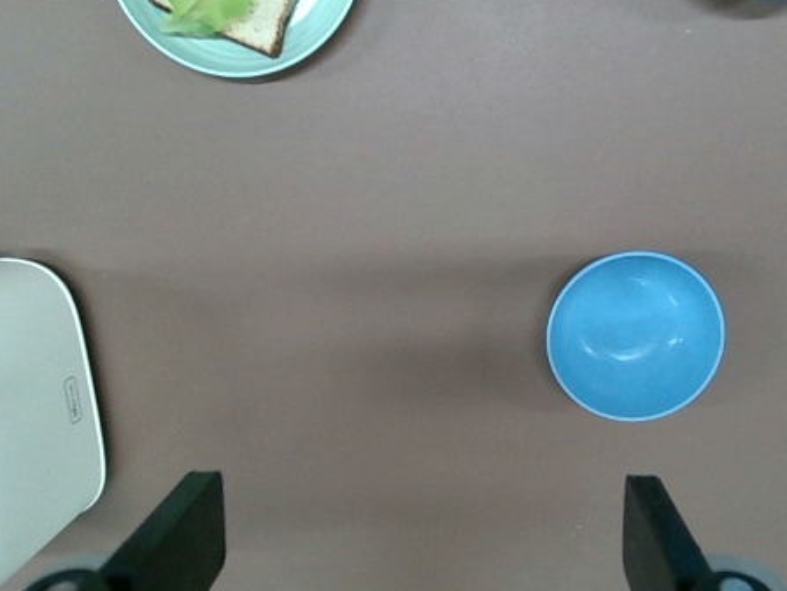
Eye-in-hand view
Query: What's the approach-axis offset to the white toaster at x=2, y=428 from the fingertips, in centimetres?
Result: 29.6cm
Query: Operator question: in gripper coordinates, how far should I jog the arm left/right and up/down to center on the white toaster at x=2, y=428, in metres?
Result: Left: 0.316m, then down: 0.100m
